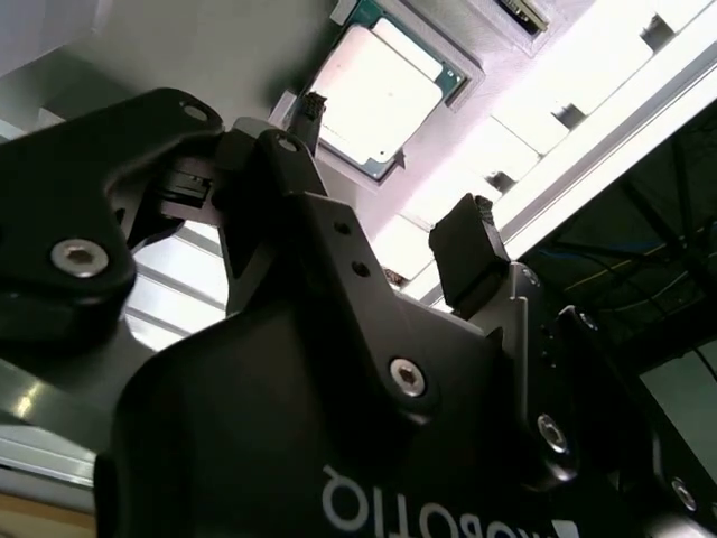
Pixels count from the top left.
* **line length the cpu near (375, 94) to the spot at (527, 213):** 102mm
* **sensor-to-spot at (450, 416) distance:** 77mm
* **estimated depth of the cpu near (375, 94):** 172mm
